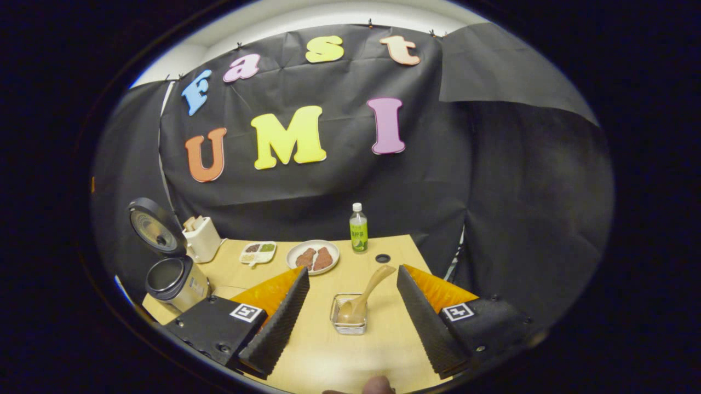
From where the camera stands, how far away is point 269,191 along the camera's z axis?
0.789m

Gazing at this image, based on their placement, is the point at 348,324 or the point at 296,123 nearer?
the point at 348,324

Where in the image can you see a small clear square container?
(347, 320)

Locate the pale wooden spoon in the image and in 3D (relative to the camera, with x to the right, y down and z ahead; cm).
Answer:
(364,298), at (2.7, 22.7, 30.6)

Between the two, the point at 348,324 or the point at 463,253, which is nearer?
the point at 348,324

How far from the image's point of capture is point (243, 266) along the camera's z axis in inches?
22.08

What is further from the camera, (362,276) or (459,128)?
(459,128)

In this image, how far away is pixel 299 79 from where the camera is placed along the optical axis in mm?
640

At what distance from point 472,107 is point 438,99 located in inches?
7.99

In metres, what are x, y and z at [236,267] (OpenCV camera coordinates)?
(-0.462, 0.307, 0.550)

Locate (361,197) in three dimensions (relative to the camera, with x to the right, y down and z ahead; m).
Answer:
(0.051, -0.017, 0.842)

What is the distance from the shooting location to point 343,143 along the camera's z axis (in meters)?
0.763

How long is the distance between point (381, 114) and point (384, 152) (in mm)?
213

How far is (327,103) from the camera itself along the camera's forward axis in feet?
2.305

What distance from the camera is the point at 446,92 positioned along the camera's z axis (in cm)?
63.2

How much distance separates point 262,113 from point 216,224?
0.717 m

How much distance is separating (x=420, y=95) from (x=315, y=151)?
2.072 ft

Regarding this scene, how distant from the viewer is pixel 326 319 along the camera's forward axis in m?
0.352

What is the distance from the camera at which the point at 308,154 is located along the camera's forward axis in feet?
2.531
